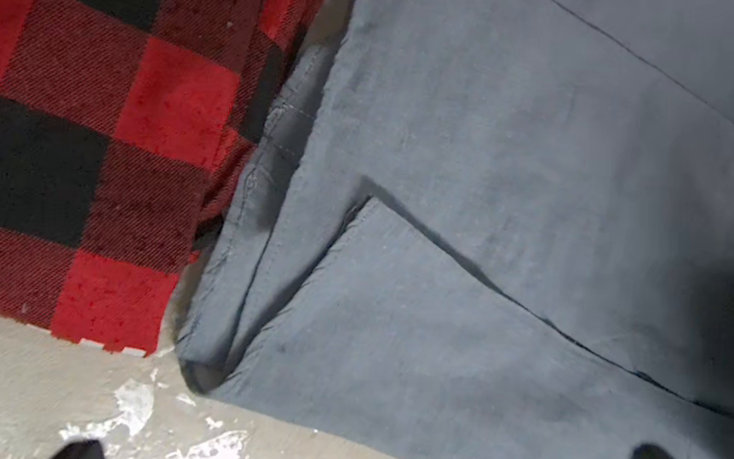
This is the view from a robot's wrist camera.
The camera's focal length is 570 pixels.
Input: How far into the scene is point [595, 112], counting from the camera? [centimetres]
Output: Its depth is about 33.6 centimetres.
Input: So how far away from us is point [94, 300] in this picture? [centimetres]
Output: 20.4 centimetres.
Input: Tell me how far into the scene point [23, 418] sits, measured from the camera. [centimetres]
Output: Estimated at 23.3 centimetres.
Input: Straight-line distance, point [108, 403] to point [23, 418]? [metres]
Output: Roughly 0.030 metres in a straight line.
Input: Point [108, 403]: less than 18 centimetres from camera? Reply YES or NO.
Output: NO
